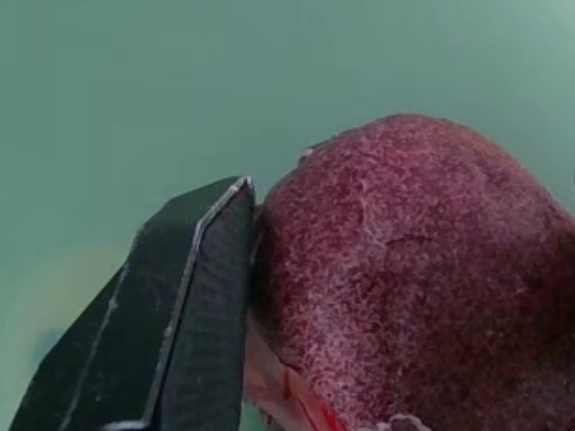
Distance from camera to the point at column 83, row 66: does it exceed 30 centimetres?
No
